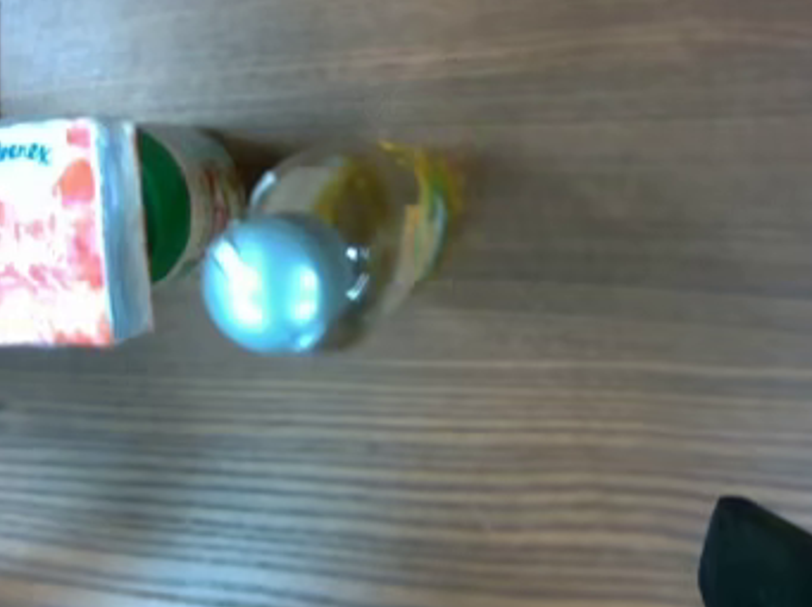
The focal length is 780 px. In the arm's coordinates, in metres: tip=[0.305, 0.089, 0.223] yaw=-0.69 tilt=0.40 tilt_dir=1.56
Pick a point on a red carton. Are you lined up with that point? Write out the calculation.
Red carton: pixel (53, 232)
Going straight down, the gripper lands at: (476, 268)
Gap right in the image: about -0.124 m
Gap up in the image: about 0.021 m
Image right, in the arm's axes = (cos(yaw), sin(yaw)) = (cos(-0.69), sin(-0.69)) = (0.771, -0.637)
Image up, in the arm's axes = (-sin(yaw), cos(yaw)) = (0.637, 0.771)
Move = gap right * image right + gap up * image up = -0.124 * (0.771, -0.637) + 0.021 * (0.637, 0.771) = (-0.082, 0.095) m
Target = tip + move = (0.305, 0.089) + (-0.082, 0.095) = (0.223, 0.184) m
Length of the move = sqrt((-0.082)^2 + 0.095^2) = 0.125 m
Lined up (within 0.02 m)? 0.125 >= 0.02, so no
